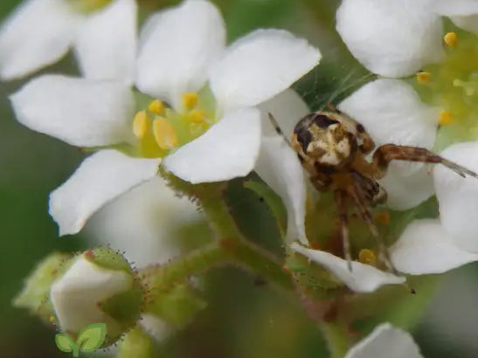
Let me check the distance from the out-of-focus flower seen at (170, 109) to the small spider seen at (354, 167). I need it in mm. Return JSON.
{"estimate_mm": 11}
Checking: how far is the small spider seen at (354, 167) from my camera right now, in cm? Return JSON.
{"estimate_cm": 6.5}
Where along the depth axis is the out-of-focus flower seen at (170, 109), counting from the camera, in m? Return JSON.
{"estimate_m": 0.072}
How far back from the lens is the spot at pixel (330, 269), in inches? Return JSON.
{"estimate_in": 2.5}
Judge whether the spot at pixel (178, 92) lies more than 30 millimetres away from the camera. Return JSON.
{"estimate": true}
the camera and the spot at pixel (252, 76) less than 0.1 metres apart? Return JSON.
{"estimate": true}
